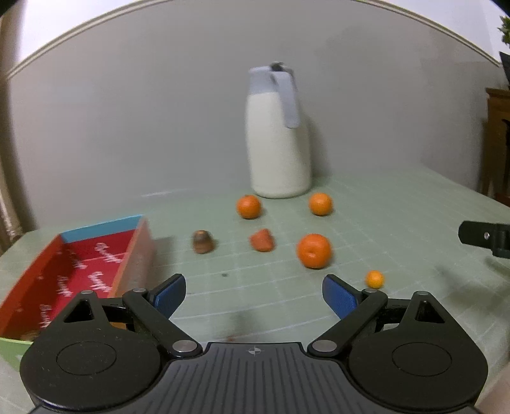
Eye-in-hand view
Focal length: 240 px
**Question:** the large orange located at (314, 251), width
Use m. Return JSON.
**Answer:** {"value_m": 0.040}

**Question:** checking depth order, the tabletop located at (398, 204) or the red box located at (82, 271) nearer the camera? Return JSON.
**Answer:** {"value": "red box"}

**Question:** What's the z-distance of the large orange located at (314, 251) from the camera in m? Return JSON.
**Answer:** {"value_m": 0.249}

